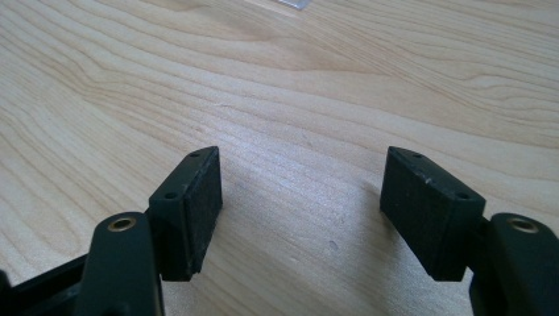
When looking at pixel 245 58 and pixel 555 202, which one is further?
pixel 245 58

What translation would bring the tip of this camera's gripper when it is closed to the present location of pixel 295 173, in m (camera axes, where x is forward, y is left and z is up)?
(0.005, 0.002, 0.000)

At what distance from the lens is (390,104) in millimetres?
133

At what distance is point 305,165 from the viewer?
4.67 inches

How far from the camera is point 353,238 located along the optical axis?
0.342ft

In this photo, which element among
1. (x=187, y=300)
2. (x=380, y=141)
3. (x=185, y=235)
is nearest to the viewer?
(x=185, y=235)

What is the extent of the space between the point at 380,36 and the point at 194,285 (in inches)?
5.87

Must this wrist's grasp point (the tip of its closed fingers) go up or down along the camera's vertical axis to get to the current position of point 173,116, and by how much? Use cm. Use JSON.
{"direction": "up", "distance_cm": 2.5}

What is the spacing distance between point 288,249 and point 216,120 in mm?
65

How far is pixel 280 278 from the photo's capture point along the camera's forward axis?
0.321 ft

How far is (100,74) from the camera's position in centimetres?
14.3

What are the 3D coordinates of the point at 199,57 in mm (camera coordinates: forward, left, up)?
(148, 41, 52)

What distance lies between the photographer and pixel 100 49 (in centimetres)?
15.2

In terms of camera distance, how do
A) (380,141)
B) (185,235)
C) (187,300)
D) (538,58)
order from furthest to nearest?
(538,58) > (380,141) > (187,300) > (185,235)

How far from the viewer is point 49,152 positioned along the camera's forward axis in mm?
123

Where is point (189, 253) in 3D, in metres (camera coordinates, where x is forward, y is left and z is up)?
(0.068, 0.021, -0.023)

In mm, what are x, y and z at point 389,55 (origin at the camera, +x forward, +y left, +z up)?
(148, -57, 53)

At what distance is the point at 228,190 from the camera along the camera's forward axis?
0.373 feet

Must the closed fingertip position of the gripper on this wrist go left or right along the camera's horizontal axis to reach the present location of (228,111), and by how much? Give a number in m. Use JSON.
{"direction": "left", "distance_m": 0.032}

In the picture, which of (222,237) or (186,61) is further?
(186,61)

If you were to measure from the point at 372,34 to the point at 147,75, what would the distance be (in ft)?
0.395

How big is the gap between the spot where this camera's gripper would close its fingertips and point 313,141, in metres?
0.019

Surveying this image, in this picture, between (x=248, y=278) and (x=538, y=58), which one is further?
(x=538, y=58)

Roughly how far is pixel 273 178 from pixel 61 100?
0.110 metres

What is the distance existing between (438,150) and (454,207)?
6.6 cm

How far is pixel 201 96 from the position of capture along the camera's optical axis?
13.6cm

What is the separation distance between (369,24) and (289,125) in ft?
0.269
